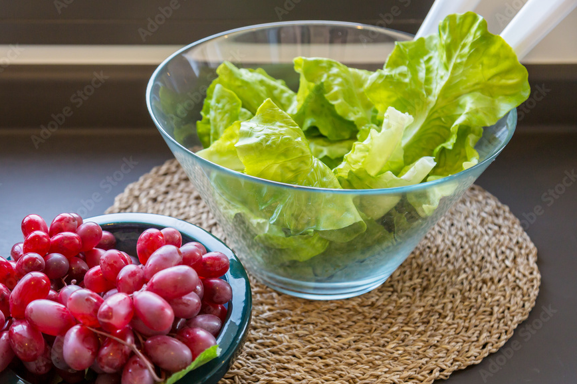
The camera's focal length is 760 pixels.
2 in wide hole, the red grape near (173, 282) pass or not
[A] Yes [B] No

[A]

What's the camera depth reading for the red grape near (173, 282)?
[A] 39 in [B] 20 in

[B]

